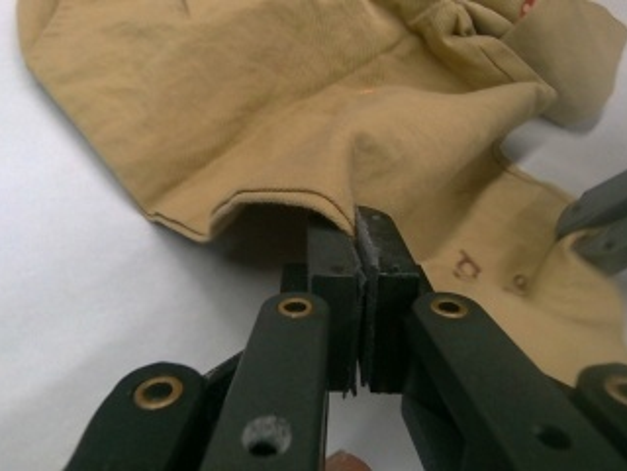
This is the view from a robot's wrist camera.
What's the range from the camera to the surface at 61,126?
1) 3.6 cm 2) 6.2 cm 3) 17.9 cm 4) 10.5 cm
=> 3
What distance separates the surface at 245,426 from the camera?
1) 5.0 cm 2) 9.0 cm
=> 1
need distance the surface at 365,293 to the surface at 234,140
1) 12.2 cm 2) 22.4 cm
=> 1
